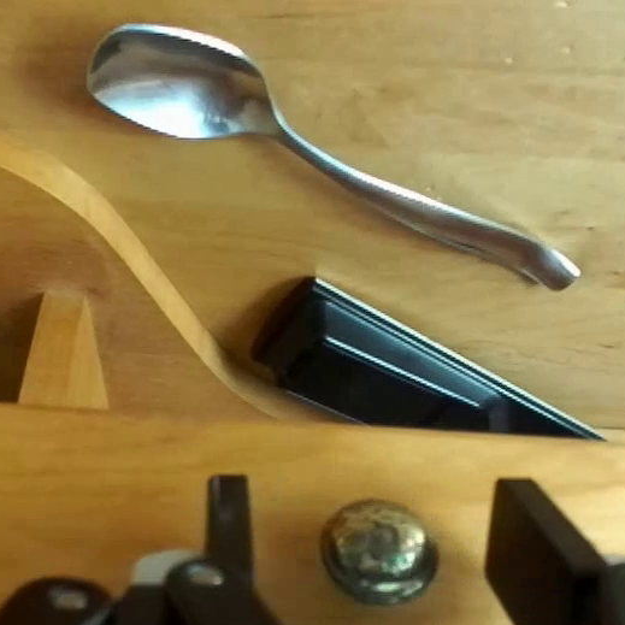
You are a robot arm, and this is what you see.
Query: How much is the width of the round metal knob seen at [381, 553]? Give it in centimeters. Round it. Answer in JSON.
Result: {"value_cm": 2}
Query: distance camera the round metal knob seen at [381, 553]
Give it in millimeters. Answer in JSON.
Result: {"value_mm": 163}
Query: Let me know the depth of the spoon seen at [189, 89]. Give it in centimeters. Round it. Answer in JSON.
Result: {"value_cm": 28}
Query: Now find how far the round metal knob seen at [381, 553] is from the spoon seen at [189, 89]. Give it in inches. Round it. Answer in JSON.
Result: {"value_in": 7}
